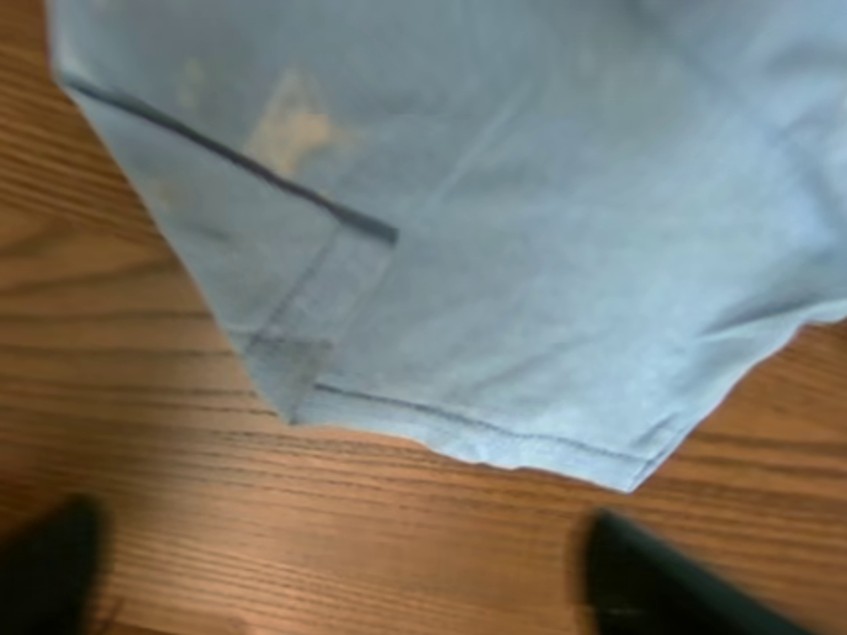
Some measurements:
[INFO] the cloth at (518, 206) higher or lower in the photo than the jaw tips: Higher.
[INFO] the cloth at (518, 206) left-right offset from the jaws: Right 45 mm.
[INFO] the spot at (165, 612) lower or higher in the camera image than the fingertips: Lower.
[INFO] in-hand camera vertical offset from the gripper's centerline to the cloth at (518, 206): Up 34 mm.
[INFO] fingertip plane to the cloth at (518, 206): 76 mm.
